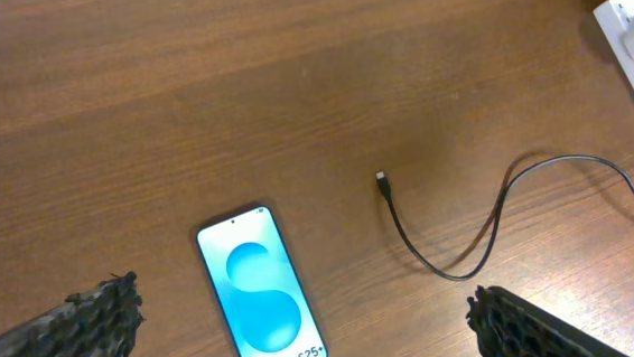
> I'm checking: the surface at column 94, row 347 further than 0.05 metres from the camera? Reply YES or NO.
YES
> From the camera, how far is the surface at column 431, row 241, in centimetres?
39.1 centimetres
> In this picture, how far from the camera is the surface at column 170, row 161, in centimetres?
35.7 centimetres
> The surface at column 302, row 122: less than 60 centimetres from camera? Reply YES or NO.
YES
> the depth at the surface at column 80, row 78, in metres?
0.357 metres
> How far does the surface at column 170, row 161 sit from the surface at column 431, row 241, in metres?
0.282 metres
